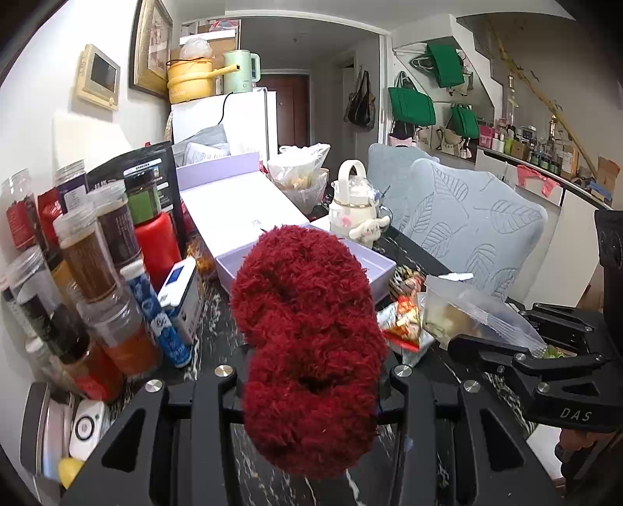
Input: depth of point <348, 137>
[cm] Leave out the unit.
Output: 265.9
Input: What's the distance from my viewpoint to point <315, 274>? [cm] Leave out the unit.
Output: 8.9
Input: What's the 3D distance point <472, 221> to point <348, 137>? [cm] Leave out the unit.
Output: 259.8
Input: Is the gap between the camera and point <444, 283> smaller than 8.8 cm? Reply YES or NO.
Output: NO
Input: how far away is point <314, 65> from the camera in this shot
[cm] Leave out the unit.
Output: 277.1
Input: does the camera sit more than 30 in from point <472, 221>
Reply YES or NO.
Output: NO
